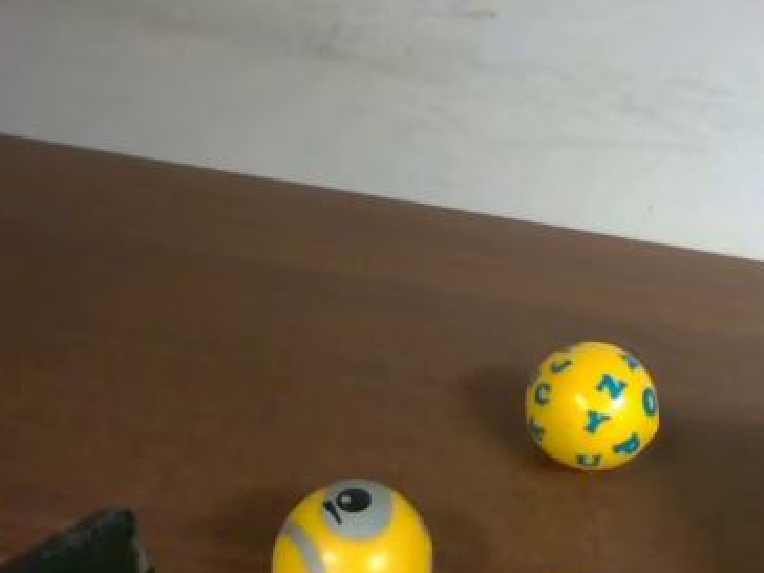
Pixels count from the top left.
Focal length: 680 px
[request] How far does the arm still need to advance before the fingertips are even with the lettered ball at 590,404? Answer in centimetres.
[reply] 19 cm
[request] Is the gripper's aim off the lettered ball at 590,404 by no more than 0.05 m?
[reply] no
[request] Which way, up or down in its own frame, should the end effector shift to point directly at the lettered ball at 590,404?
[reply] down
